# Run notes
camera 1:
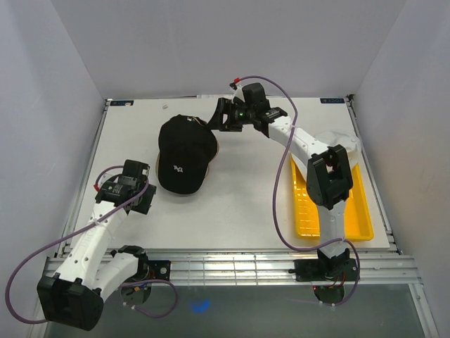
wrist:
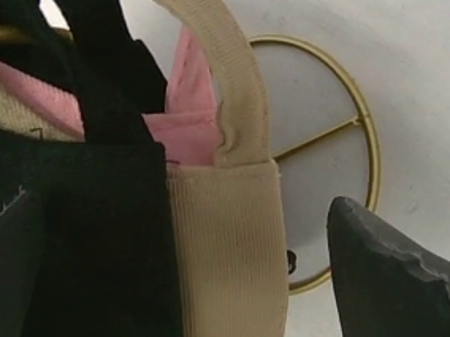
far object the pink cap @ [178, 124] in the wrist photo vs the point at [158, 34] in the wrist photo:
point at [158, 34] in the wrist photo
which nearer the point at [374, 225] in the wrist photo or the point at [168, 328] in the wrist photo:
point at [374, 225] in the wrist photo
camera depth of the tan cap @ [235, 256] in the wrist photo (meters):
0.18
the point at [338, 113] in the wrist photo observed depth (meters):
0.32
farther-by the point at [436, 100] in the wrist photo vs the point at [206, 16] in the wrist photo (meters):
0.11
